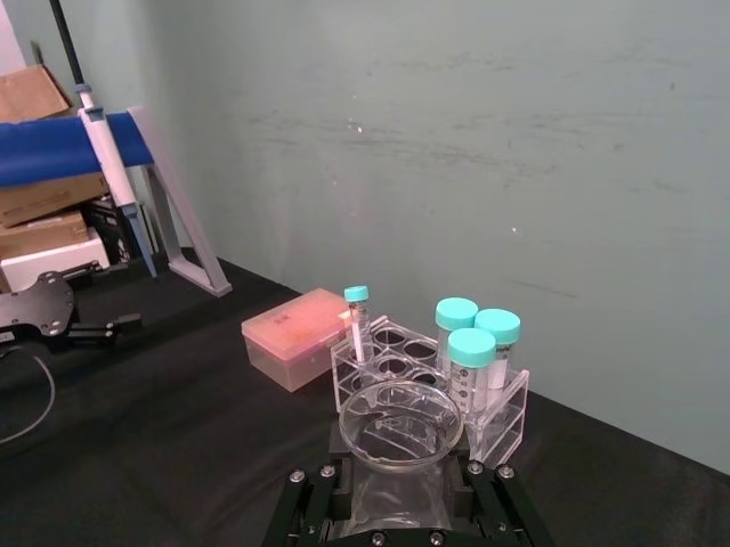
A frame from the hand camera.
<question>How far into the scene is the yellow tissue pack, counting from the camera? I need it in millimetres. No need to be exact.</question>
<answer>not visible</answer>
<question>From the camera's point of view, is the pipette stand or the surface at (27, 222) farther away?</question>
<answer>the surface at (27, 222)</answer>
